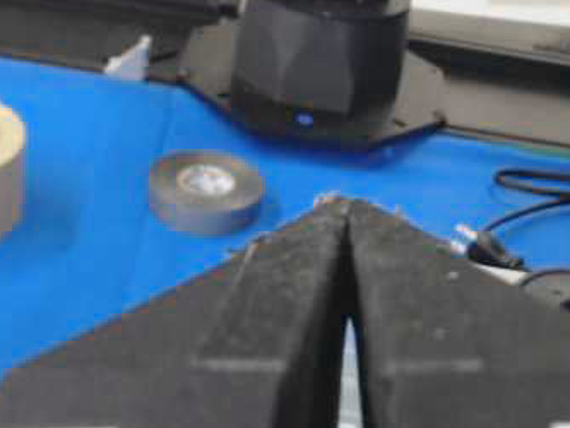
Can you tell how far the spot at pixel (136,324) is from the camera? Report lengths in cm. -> 11 cm
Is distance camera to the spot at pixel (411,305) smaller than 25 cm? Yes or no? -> yes
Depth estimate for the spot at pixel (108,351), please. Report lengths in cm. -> 10 cm
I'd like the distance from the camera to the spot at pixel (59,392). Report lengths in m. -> 0.09 m
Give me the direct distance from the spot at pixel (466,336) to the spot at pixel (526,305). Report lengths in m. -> 0.01 m
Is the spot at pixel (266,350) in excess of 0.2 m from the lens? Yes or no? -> no
